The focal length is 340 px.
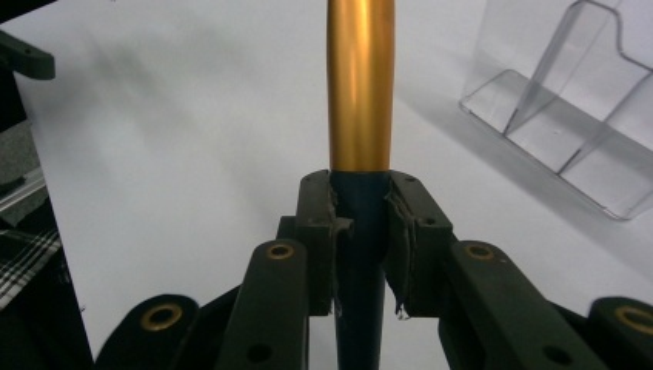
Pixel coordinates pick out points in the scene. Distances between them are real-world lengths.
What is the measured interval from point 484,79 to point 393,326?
16.2 centimetres

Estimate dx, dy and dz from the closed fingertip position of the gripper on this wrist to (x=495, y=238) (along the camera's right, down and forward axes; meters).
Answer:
(0.092, 0.025, 0.086)

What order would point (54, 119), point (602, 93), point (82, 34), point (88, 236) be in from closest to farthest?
point (602, 93) → point (88, 236) → point (54, 119) → point (82, 34)

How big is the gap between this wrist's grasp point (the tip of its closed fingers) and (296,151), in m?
0.144

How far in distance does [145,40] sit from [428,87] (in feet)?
0.953

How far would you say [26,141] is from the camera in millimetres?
1016

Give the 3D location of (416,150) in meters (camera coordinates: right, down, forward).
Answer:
(0.064, -0.024, 0.236)

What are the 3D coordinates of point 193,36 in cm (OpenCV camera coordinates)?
(-13.5, -15.1, 34.0)

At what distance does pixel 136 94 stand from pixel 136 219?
0.437ft

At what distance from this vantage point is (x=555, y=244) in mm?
191

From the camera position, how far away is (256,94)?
286 mm

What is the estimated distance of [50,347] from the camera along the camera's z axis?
222mm

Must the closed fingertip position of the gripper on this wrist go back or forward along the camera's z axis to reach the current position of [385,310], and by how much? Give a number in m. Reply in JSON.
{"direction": "forward", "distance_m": 0.074}

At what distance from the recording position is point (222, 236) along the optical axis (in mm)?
223

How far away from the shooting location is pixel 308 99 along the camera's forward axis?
27.5 centimetres

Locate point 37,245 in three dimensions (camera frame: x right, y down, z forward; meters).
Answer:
(-0.231, 0.049, 0.267)

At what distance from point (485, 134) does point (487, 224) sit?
69 mm

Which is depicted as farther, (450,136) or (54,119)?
(54,119)

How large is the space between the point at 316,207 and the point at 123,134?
0.266 meters

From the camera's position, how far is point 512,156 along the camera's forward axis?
0.733ft

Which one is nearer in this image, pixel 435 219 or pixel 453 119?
pixel 435 219

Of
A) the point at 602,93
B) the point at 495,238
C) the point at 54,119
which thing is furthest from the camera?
the point at 54,119

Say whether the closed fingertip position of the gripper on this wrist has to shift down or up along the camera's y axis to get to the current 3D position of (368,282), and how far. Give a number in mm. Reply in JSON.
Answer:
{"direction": "down", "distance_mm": 22}

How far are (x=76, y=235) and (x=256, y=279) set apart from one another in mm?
242

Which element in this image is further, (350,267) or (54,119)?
(54,119)

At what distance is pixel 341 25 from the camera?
81 mm

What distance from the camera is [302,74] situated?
0.952ft
